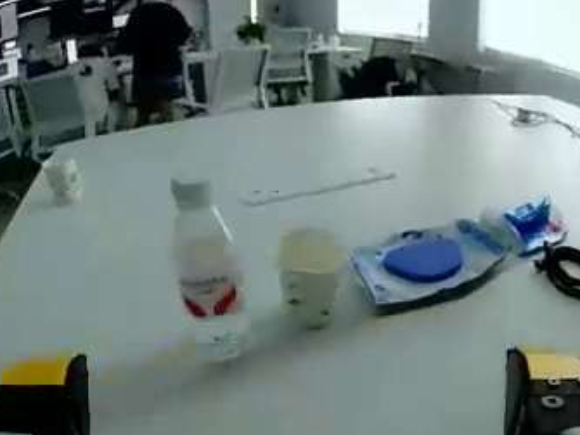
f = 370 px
the white bottle at (x=210, y=276) width estimate = 0.048 meters.
the cup at (x=310, y=255) physical width = 0.053 meters.
